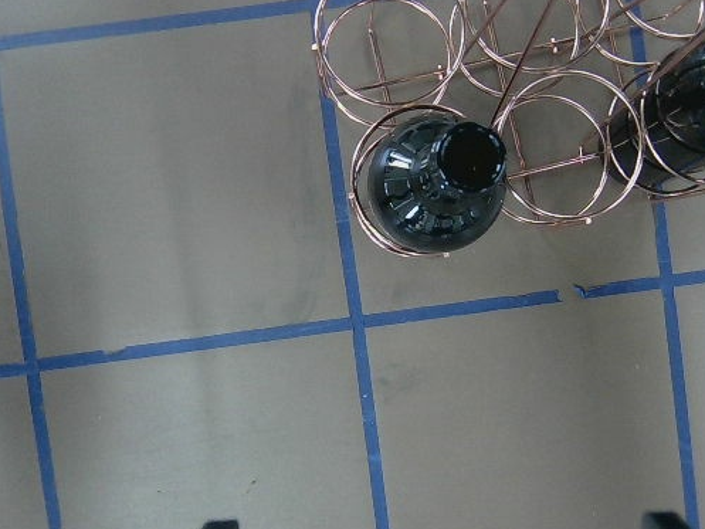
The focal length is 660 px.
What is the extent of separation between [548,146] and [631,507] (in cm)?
28.5

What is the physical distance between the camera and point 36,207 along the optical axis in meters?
0.50

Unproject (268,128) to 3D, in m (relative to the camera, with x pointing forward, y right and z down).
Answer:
(0.498, -0.062, -0.101)

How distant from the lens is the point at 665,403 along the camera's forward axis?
488 mm

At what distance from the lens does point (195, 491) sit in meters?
0.50

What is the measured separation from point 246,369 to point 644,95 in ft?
1.09

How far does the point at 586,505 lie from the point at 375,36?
1.286 ft

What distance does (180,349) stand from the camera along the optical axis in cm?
50.0

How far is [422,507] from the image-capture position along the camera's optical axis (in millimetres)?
494

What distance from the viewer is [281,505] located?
1.634ft

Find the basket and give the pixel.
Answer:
[541, 91]

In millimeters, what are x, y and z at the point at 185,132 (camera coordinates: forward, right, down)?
(500, -124, -98)

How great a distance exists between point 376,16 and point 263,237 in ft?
0.61

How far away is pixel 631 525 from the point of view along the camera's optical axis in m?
0.49

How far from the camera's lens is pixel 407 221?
1.070 ft
